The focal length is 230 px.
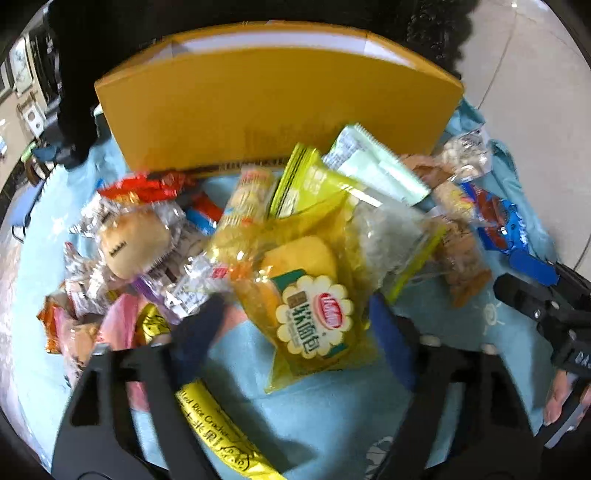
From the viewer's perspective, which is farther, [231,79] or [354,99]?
[354,99]

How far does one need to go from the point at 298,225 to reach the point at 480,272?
0.566ft

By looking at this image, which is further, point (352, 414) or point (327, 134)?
point (327, 134)

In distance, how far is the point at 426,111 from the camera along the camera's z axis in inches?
6.54

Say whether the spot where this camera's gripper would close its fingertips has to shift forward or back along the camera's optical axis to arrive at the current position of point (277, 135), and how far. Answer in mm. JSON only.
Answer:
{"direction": "forward", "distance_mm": 44}

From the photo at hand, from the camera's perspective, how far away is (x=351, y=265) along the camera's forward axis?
11.7 cm

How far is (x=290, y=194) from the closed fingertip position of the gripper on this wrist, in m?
0.062

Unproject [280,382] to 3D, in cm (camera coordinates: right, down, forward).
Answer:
(-0.8, 8.0, 10.4)

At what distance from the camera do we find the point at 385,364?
130mm

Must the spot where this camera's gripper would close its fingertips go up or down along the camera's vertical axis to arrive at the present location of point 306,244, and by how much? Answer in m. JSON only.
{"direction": "up", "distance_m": 0.030}

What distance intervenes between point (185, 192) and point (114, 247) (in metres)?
0.087

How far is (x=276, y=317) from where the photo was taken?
9.2 centimetres

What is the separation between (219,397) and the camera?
11.1 cm

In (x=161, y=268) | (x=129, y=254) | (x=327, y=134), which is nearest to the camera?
(x=129, y=254)

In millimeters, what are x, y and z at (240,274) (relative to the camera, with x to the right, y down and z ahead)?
(-24, 17, 95)

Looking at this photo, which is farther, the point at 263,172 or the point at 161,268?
the point at 263,172

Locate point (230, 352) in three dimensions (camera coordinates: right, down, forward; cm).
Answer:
(-4.2, 7.6, 12.8)

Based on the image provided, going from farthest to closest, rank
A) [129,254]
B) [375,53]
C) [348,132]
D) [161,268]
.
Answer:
1. [375,53]
2. [348,132]
3. [161,268]
4. [129,254]

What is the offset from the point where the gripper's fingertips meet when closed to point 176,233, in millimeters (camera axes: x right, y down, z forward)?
(-77, -36, 2)

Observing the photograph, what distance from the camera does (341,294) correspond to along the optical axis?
0.332 ft

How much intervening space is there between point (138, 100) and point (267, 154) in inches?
4.76

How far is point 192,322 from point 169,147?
148 millimetres

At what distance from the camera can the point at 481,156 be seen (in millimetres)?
187

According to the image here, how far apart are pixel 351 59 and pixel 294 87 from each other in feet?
0.156

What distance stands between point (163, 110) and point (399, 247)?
0.182 metres

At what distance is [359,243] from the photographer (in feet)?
0.389

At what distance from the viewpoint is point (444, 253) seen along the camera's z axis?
158mm
